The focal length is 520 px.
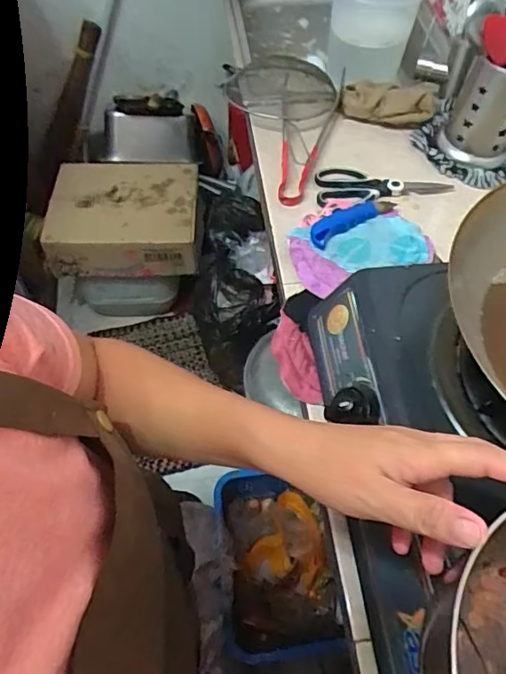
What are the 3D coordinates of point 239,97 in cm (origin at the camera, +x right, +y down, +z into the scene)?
(-2.3, -40.2, 87.1)

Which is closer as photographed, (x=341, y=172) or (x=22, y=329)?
(x=22, y=329)

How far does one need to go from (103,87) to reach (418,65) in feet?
3.312

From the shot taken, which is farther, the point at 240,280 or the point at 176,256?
the point at 176,256

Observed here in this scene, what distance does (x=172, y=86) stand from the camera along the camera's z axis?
1679mm

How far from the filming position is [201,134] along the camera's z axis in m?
1.531

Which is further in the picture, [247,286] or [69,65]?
[69,65]

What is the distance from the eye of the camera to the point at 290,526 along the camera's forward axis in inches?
43.49

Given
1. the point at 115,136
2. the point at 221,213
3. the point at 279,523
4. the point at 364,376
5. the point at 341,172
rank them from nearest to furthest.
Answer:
1. the point at 364,376
2. the point at 341,172
3. the point at 279,523
4. the point at 221,213
5. the point at 115,136

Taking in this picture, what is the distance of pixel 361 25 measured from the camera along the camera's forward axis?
0.920m

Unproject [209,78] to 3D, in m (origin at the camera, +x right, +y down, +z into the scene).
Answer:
(-0.134, -0.791, 1.591)

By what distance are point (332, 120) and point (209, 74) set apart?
3.021 ft

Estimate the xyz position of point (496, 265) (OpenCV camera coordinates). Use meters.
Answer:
(0.221, -0.065, 0.472)

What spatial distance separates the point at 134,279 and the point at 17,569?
1.230 meters

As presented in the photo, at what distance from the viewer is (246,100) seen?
0.867 meters

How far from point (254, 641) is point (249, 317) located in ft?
2.250

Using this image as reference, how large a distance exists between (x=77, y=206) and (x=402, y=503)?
4.272 ft

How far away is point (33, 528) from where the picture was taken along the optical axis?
0.245 m

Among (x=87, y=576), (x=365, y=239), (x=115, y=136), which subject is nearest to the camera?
(x=87, y=576)

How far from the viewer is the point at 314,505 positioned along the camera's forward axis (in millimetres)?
1121

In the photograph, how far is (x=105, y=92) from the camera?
4.910 feet

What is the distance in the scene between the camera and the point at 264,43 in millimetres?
1188

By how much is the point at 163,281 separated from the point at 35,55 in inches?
26.58
